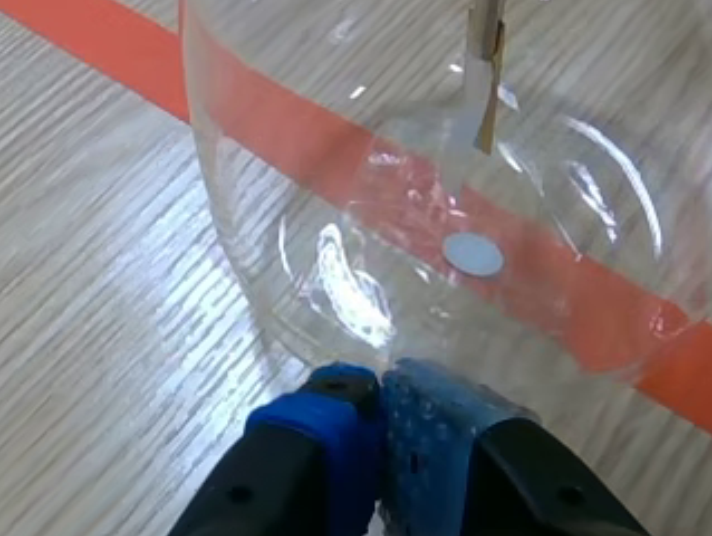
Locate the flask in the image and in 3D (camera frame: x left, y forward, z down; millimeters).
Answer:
(326,61), at (7, 208, -47)

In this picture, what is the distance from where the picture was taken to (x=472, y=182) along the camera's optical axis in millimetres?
181

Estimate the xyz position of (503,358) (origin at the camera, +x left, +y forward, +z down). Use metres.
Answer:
(-0.027, 0.161, 0.017)

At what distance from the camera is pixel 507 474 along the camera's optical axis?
9.1 cm

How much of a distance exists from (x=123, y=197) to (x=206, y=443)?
6.3cm

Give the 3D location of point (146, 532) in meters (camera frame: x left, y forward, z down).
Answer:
(0.037, 0.148, 0.046)

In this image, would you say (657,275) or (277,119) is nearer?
(657,275)

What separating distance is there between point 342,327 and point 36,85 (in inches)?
4.11

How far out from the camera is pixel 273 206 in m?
0.185

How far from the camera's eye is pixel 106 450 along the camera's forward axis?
6.22 inches

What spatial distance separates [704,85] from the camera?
0.647ft

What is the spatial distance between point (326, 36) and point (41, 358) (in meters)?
0.100

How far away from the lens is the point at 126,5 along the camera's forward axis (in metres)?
0.227

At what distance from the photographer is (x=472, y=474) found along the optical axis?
0.098 m

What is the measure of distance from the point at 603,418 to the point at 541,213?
44mm

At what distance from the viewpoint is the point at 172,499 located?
0.498 feet

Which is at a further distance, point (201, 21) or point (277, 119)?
point (201, 21)
